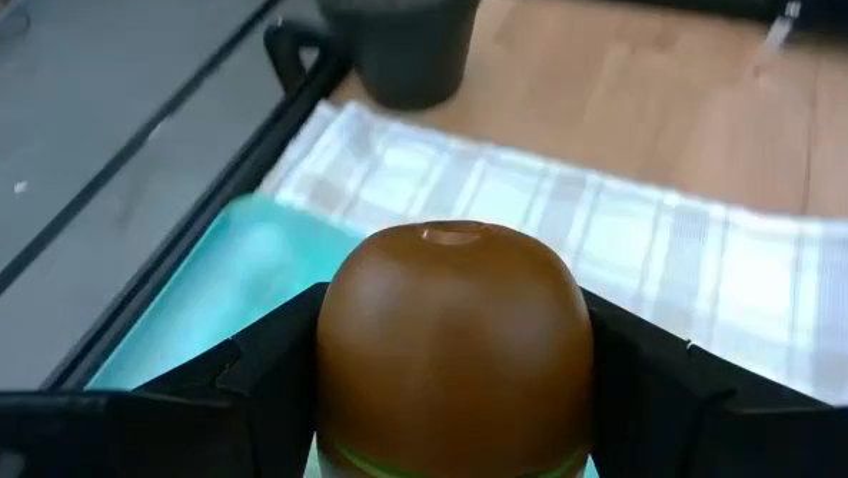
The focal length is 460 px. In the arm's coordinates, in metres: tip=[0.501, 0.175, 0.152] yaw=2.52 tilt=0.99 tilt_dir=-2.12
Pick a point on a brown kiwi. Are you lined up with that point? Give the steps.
Brown kiwi: pixel (454, 348)
Going straight down, the gripper lands at: (447, 306)
Offset right in the picture: about 0.001 m
Offset up in the picture: about -0.024 m
Picture right, in the arm's axes = (cos(yaw), sin(yaw)) = (cos(2.52), sin(2.52)) = (-0.813, 0.582)
Picture up, in the arm's axes = (-sin(yaw), cos(yaw)) = (-0.582, -0.813)
Move = offset right * picture right + offset up * picture up = 0.001 * (-0.813, 0.582) + (-0.024) * (-0.582, -0.813) = (0.013, 0.020) m
Goal = tip + move = (0.501, 0.175) + (0.013, 0.020) = (0.514, 0.195) m
Distance to move = sqrt(0.013^2 + 0.020^2) = 0.024 m
Lined up (within 0.02 m)? 0.024 >= 0.02, so no
